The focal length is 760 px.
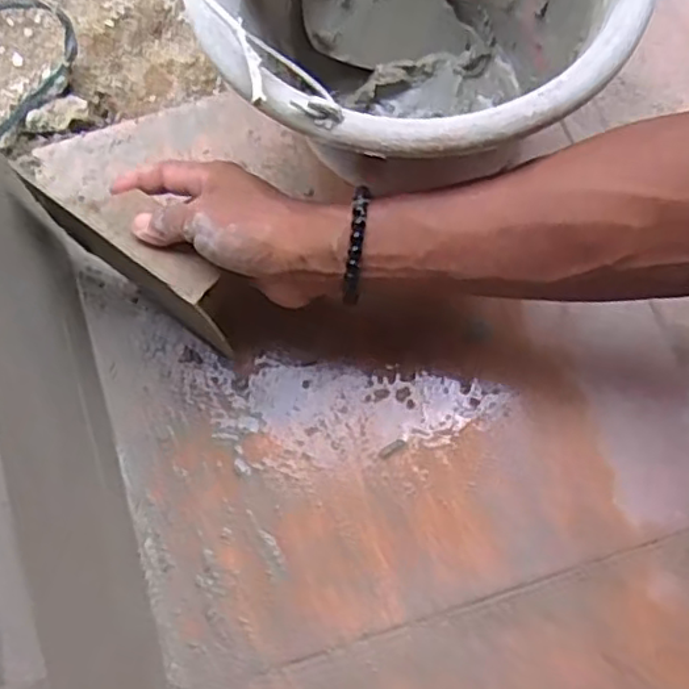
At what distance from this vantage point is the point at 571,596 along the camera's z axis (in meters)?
0.449

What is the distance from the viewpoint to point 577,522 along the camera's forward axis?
46.1 centimetres

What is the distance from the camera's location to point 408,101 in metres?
0.540

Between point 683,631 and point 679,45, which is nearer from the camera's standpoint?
point 683,631

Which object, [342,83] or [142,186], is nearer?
[142,186]

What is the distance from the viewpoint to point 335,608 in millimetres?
458

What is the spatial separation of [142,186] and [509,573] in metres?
0.322

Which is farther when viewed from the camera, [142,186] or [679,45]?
[679,45]

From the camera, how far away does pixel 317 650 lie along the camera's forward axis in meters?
0.452

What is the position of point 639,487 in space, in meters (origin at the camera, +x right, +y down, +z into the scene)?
(0.180, 0.086, 0.463)

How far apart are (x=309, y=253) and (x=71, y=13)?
1.151 feet

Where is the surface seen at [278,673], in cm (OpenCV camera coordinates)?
(-3.8, 18.9, 45.0)

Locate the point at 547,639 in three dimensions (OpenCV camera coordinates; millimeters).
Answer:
(117, 169, 444)

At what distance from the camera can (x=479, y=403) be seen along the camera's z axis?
0.482 meters

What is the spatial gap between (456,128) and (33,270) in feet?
0.896

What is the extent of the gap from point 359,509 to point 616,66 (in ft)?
0.948

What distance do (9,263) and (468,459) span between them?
297mm

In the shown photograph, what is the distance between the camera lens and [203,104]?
556mm

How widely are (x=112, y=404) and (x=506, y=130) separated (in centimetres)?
30.2

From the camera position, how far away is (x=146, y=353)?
20.07 inches

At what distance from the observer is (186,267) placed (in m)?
0.443
